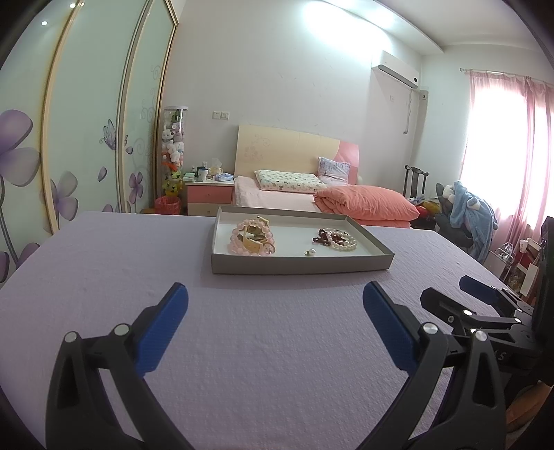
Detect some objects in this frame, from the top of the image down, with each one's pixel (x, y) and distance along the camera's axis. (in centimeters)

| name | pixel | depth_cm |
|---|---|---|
| white air conditioner | [384, 62] | 184.5 |
| bed | [258, 147] | 212.0 |
| white patterned pillow | [332, 173] | 228.4 |
| white patterned pillow | [269, 180] | 188.0 |
| folded pink quilt | [364, 204] | 129.2 |
| red trash bin | [166, 205] | 172.1 |
| shallow gray tray | [293, 231] | 47.3 |
| white pearl bracelet | [350, 244] | 45.1 |
| pink bead bracelet | [240, 244] | 36.8 |

